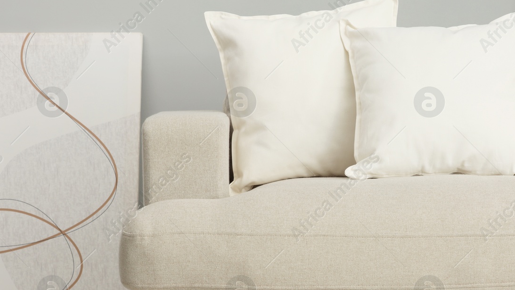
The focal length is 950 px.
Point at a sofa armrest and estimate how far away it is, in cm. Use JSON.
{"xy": [185, 156], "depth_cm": 224.5}
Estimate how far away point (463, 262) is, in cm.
200.3
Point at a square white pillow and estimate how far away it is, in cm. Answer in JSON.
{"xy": [445, 99], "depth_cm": 237.0}
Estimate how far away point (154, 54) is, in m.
3.10
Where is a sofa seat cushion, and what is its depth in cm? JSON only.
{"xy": [388, 239], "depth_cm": 200.6}
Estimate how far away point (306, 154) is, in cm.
248.2
